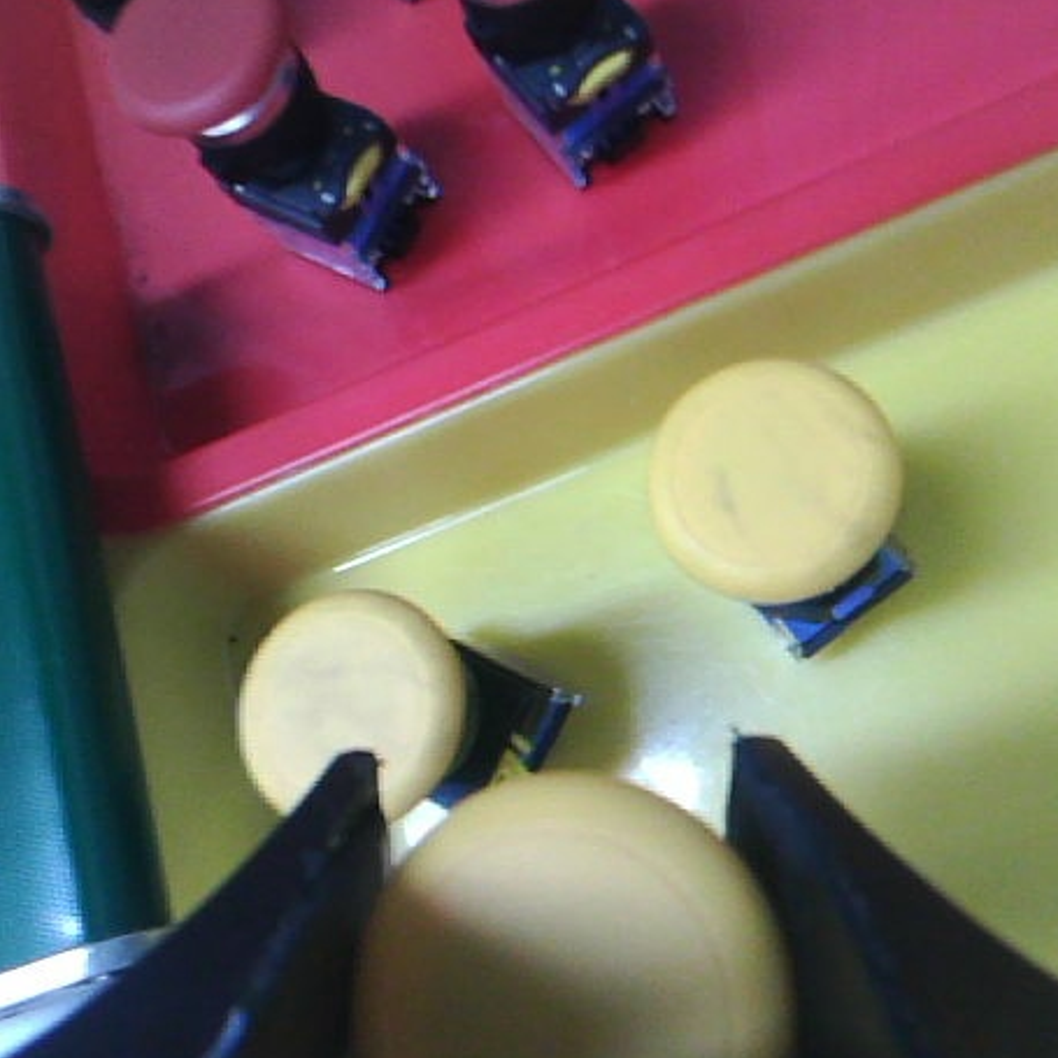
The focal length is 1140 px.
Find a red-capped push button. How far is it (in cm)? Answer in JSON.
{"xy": [196, 54], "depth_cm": 21.8}
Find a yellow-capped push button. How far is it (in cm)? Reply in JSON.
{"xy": [573, 945], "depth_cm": 9.0}
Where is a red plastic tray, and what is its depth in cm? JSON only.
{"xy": [233, 363], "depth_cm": 29.0}
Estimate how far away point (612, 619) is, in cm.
25.1
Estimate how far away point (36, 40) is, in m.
0.317
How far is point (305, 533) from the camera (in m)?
0.261
